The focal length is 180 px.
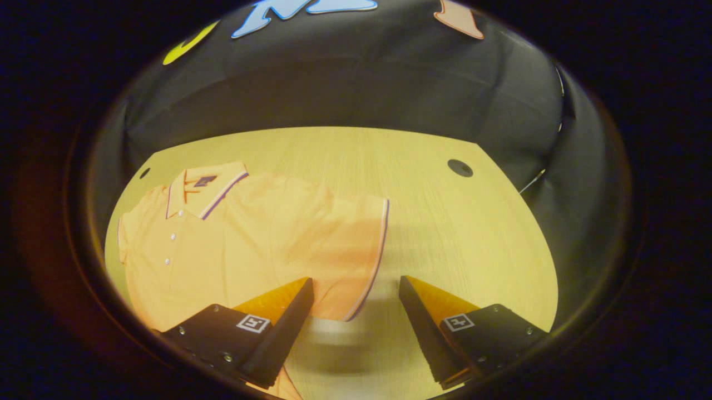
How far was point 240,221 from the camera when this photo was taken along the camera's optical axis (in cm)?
17.4

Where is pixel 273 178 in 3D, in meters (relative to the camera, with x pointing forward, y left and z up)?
(0.234, 0.120, 0.043)

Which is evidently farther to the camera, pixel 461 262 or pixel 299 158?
pixel 299 158

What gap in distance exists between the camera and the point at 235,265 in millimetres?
137

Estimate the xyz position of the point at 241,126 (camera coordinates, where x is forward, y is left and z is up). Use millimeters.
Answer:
(352, 301, 231)

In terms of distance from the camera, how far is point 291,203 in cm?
20.2

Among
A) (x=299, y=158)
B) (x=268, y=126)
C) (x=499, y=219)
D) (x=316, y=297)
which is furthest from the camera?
(x=268, y=126)

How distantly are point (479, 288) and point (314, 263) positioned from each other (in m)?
0.171

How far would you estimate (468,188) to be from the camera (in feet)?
0.810

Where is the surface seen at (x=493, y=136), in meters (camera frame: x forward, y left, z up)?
(0.342, -0.368, 0.210)

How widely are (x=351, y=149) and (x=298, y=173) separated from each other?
0.112 m

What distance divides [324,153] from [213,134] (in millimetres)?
388

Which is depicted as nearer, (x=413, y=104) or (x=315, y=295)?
(x=315, y=295)

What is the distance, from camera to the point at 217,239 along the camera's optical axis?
0.487 ft

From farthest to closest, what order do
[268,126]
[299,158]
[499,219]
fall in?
[268,126]
[299,158]
[499,219]

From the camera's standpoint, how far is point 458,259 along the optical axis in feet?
0.524

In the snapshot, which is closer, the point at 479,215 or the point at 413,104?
the point at 479,215

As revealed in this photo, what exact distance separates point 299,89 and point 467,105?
39.5 cm

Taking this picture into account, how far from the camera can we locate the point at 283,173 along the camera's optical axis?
0.244m

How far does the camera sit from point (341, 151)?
295 millimetres

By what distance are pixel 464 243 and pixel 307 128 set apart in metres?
0.402

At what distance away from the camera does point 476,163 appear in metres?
0.309

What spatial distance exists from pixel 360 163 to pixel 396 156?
0.071 m
